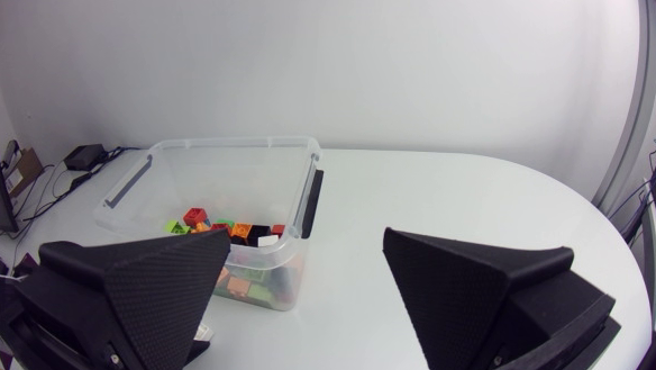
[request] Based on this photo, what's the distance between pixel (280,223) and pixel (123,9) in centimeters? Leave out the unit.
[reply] 74.6
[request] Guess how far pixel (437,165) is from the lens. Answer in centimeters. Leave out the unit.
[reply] 55.8
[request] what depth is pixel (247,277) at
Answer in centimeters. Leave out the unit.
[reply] 26.4
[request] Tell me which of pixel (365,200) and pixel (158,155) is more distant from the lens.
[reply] pixel (365,200)
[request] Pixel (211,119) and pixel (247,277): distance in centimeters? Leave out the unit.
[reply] 52.1
